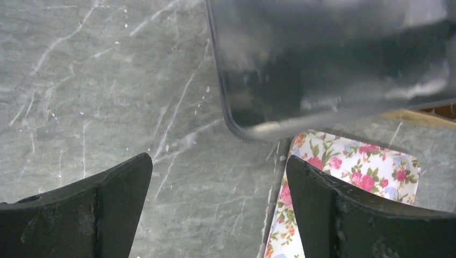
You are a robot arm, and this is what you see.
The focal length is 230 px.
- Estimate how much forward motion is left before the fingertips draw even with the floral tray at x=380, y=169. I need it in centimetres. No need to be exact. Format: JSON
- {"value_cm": 9}
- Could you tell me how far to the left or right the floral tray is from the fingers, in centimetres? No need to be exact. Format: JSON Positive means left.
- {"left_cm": -23}
